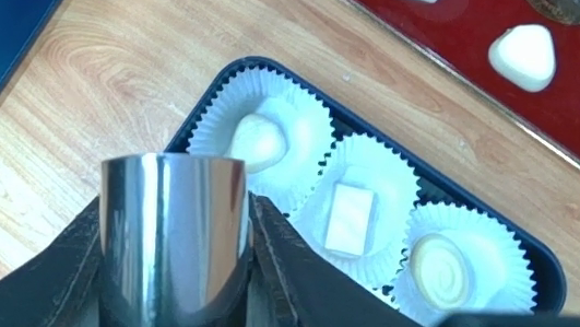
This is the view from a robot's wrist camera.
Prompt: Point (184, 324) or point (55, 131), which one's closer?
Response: point (184, 324)

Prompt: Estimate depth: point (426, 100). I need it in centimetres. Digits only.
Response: 39

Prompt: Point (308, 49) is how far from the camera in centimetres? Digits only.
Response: 39

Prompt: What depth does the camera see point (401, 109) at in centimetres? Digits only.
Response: 39

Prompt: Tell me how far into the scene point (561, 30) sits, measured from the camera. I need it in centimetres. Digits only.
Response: 38

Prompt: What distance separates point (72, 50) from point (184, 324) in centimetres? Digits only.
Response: 33

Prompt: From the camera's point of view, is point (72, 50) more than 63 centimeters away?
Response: nope

